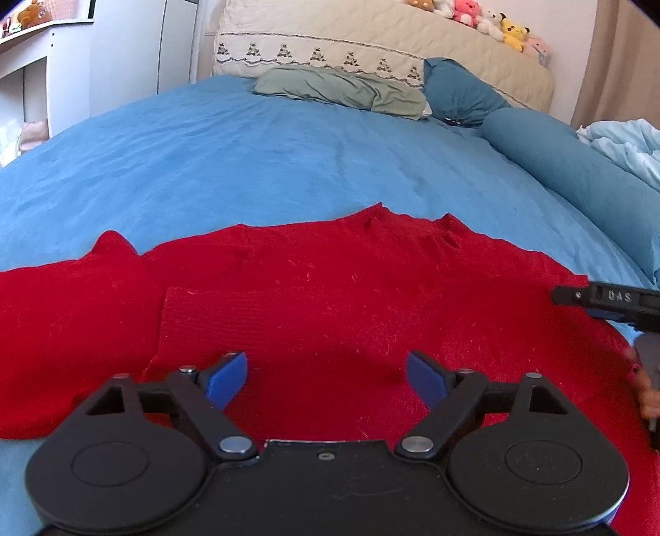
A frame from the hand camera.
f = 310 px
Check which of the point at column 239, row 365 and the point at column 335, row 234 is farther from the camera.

point at column 335, row 234

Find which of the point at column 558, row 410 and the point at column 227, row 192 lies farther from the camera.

point at column 227, row 192

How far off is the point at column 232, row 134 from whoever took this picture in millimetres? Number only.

436

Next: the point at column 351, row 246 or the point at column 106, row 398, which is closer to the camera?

point at column 106, row 398

